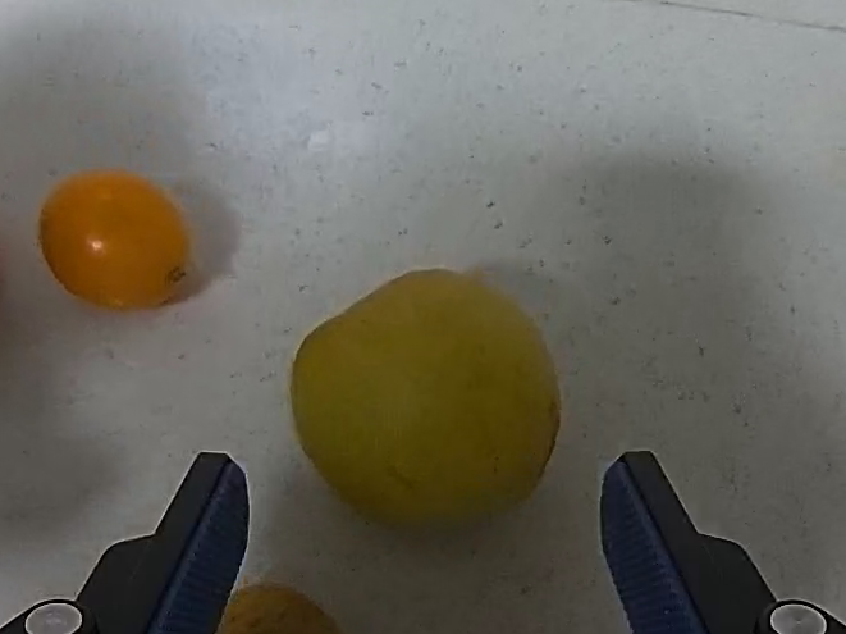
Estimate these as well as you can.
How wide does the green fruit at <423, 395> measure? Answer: roughly 4.4 centimetres
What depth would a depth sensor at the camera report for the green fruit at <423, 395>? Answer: roughly 12.2 centimetres
